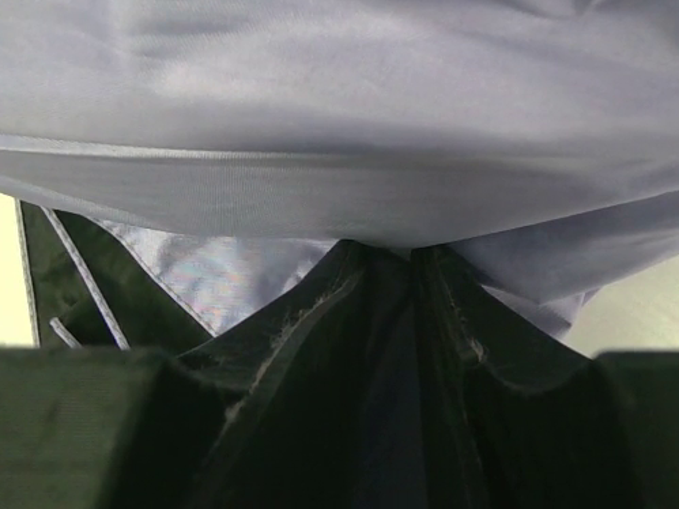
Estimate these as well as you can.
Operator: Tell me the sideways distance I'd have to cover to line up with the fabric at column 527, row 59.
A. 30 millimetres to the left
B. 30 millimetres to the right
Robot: B
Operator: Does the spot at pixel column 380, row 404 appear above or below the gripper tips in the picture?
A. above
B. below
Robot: B
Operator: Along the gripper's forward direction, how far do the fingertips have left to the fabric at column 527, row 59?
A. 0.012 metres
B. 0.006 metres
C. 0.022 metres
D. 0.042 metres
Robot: C
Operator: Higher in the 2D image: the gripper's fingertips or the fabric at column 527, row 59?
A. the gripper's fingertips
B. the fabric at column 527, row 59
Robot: B
